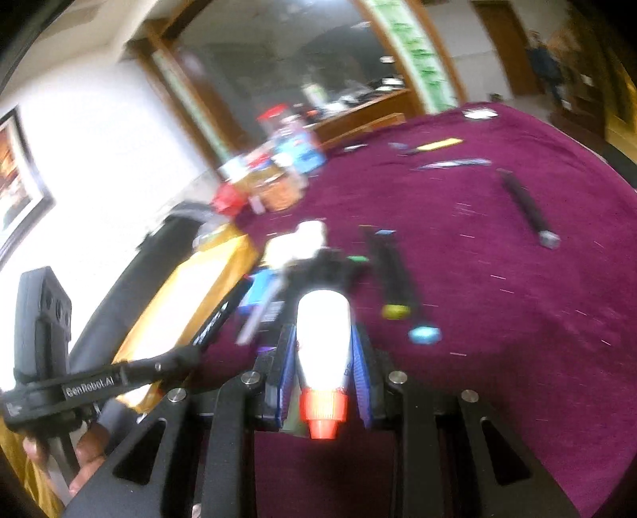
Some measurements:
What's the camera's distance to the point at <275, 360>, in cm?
9.2 cm.
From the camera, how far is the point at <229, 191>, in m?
1.262 m.
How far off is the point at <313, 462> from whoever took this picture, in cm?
12.9 cm.
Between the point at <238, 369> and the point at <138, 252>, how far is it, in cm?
146.7 cm.
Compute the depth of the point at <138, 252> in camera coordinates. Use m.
1.232 m.
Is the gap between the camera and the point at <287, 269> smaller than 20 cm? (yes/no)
No.
